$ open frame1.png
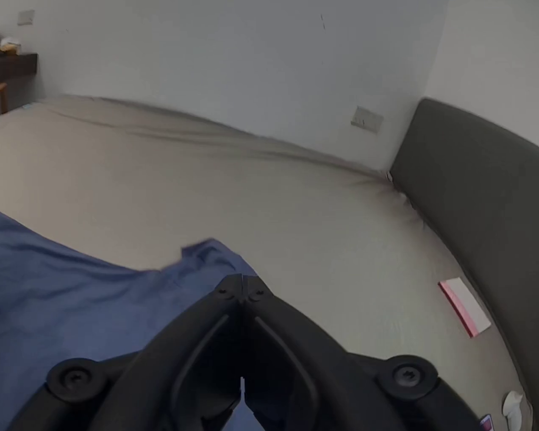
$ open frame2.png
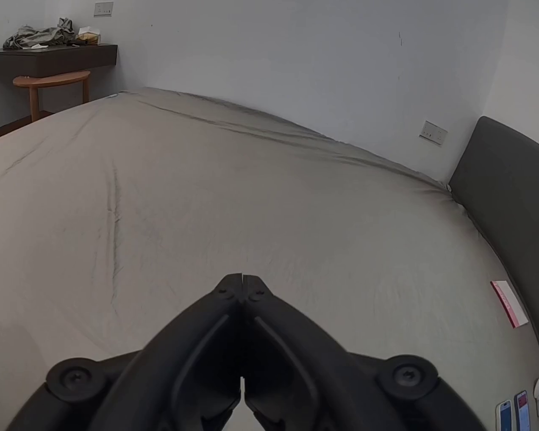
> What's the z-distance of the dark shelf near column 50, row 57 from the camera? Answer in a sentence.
In this image, the depth of the dark shelf near column 50, row 57 is roughly 641 mm.
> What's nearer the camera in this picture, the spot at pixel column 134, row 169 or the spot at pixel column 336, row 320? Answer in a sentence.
Between the spot at pixel column 134, row 169 and the spot at pixel column 336, row 320, the lens is nearest to the spot at pixel column 336, row 320.
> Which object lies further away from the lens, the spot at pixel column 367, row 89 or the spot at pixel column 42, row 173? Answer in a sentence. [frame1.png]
Checking the spot at pixel column 367, row 89 against the spot at pixel column 42, row 173, the farther from the camera turns out to be the spot at pixel column 367, row 89.
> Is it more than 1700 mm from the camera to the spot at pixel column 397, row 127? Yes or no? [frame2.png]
no
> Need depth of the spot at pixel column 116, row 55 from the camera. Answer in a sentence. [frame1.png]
The estimated depth of the spot at pixel column 116, row 55 from the camera is 868 mm.
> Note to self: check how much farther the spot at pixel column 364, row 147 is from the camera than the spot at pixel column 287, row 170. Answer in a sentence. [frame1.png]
Taking the spot at pixel column 287, row 170 as the reference, the spot at pixel column 364, row 147 is farther away by 343 mm.
